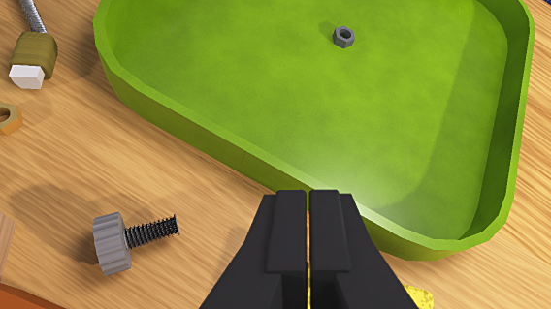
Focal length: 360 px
Aligning the TCP with the nut near column 345, row 34 requires a shift to the right.
Along the gripper's pointing direction, the bolt near column 122, row 239 lies ahead of the fingertips by 2.5 inches.
The sideways correction needed to align the end effector with the tray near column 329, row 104 is 0.6 inches right.
The alignment correction needed for the plug in the gripper frame is 6.3 inches left and 1.0 inches up.
With the gripper as reference, the nut near column 12, row 120 sits to the left.
